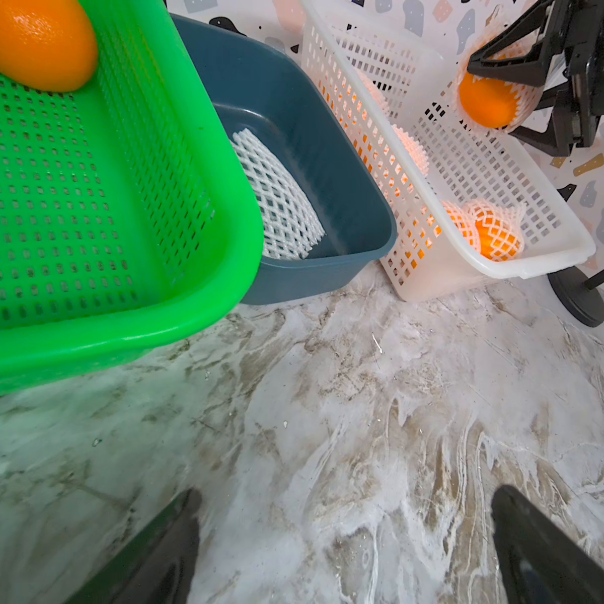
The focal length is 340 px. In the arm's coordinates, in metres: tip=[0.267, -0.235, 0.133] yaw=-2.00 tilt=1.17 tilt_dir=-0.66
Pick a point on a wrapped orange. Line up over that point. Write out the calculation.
Wrapped orange: at (489, 99)
Where the gripper would land: (238, 543)
Error right in the image ≈ 0.134 m
Error up in the image ≈ 0.318 m
Image right, in the arm's axes = (cos(yaw), sin(yaw)) = (cos(-2.00), sin(-2.00)) = (-0.416, -0.909)
Image up, in the arm's axes = (-sin(yaw), cos(yaw)) = (0.909, -0.416)
Move = error right × image right + error up × image up = 0.134 × (-0.416, -0.909) + 0.318 × (0.909, -0.416) = (0.233, -0.254) m
Goal = tip + move = (0.267, -0.235) + (0.233, -0.254) = (0.500, -0.489) m
Distance to move = √(0.233² + (-0.254)²) = 0.345 m
Lined up to begin with (within 0.02 m)? 0.345 ≥ 0.02, so no
